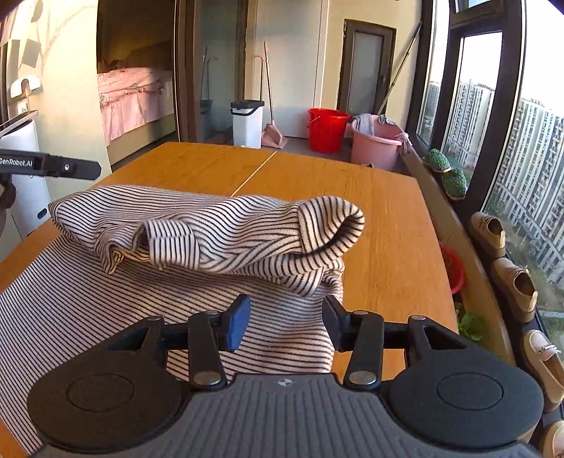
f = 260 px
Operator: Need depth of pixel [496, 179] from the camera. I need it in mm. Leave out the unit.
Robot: 797
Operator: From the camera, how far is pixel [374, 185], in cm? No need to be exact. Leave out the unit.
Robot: 39
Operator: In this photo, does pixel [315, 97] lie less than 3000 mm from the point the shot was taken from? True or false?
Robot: True.
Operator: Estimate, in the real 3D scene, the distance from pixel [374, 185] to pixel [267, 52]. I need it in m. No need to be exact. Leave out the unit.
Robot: 1.95
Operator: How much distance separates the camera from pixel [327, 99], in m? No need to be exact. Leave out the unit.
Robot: 2.04
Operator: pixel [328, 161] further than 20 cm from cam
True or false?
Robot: True.
